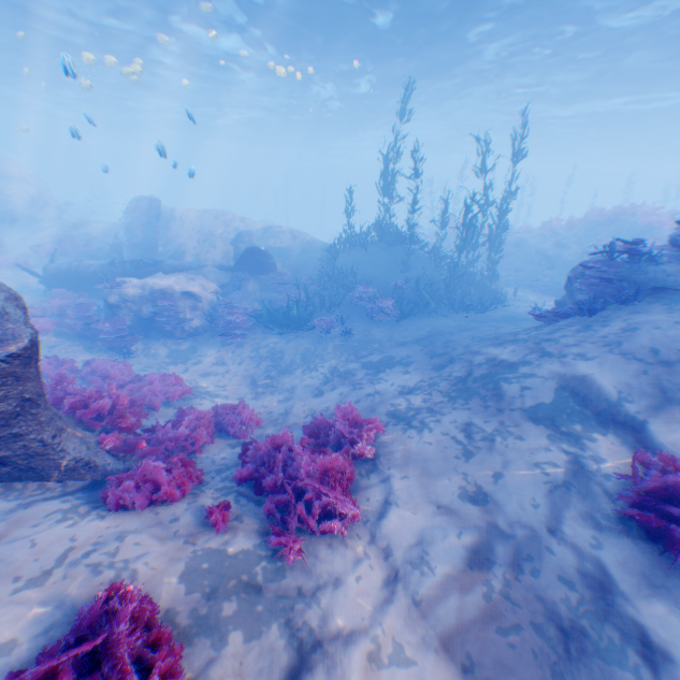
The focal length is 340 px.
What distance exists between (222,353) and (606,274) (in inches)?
469

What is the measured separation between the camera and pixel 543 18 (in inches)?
653

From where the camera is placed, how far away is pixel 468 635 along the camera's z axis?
11.3 feet

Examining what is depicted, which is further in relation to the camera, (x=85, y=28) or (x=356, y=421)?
(x=85, y=28)

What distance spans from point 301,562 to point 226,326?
10.3m

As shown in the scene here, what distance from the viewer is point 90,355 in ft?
40.1

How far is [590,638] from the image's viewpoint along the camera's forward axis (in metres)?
3.23

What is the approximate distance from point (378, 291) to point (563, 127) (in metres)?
37.1

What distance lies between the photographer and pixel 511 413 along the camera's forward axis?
597cm

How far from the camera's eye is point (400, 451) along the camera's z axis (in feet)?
19.8

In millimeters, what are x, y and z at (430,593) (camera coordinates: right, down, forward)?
(1005, 2829, 3836)

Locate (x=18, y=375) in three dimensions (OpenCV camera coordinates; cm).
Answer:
(-418, 47, 447)

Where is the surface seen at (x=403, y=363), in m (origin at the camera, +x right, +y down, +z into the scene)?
(1.87, 0.71, 10.14)

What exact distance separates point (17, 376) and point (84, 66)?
1296 inches

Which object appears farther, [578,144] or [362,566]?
[578,144]

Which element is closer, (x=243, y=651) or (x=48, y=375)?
(x=243, y=651)

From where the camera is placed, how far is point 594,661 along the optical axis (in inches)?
123

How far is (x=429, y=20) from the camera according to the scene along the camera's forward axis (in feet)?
56.6

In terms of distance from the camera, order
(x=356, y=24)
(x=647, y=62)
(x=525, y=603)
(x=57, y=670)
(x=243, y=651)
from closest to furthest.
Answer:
(x=57, y=670), (x=243, y=651), (x=525, y=603), (x=356, y=24), (x=647, y=62)

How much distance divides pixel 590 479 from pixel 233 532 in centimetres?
462

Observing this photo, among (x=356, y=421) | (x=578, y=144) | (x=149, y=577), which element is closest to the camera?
(x=149, y=577)

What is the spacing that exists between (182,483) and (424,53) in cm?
2610

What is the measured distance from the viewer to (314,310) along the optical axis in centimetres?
1484
